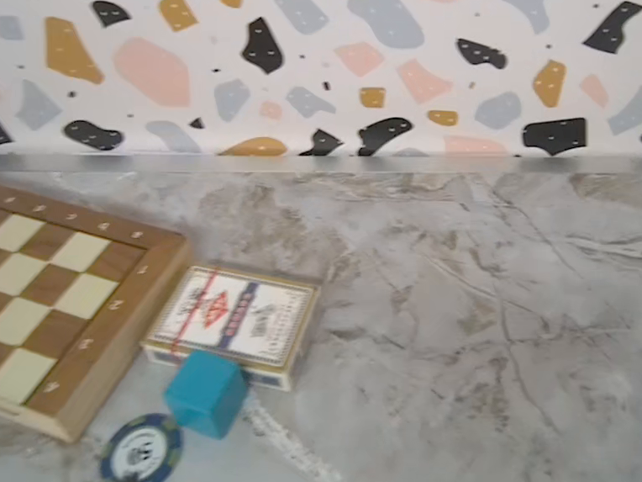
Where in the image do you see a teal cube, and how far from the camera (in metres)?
(207, 393), 0.317 metres

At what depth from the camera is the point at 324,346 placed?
359 millimetres

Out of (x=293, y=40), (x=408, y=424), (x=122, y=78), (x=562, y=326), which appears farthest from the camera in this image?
(x=122, y=78)

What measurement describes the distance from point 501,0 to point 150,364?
319 mm

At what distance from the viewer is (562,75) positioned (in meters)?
0.40

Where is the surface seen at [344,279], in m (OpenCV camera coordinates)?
(0.018, 0.023, 0.391)

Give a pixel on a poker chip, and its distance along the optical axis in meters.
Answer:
(142, 452), 0.333 meters

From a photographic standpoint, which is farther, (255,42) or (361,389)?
(255,42)

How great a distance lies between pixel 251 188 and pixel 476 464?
26.0cm

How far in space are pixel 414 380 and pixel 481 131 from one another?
210 mm

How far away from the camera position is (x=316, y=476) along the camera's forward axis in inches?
12.25

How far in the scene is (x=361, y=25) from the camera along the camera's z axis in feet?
1.33

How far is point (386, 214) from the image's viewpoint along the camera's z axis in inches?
16.90

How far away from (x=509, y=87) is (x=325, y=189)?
6.44 inches

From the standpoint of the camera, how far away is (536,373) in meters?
0.33

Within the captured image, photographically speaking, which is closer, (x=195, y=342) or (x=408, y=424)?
(x=408, y=424)

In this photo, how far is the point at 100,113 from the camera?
0.50m

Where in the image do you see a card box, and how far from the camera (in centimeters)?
(234, 323), 35.3 centimeters

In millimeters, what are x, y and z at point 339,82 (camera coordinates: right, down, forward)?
(17, -118, 442)

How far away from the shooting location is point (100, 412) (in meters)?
0.35
